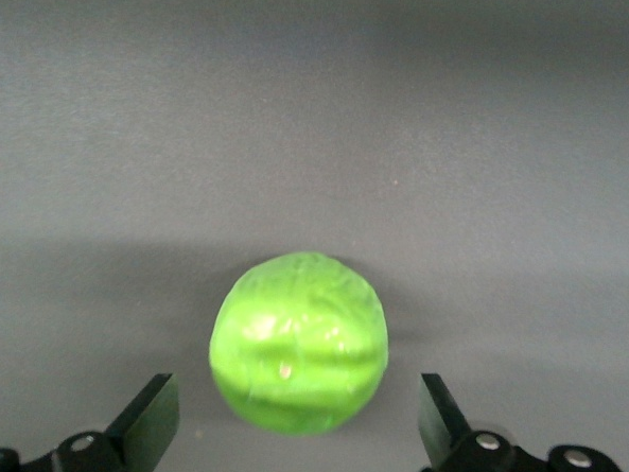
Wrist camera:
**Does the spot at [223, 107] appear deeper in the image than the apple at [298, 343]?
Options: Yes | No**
Yes

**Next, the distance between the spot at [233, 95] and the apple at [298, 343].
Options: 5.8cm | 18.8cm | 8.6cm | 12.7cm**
12.7cm

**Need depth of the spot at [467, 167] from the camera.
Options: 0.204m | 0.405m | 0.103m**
0.204m

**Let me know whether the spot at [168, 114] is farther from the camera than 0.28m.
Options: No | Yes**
No

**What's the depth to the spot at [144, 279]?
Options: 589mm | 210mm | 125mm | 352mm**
210mm

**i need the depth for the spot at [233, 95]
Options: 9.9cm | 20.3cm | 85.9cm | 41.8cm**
20.3cm

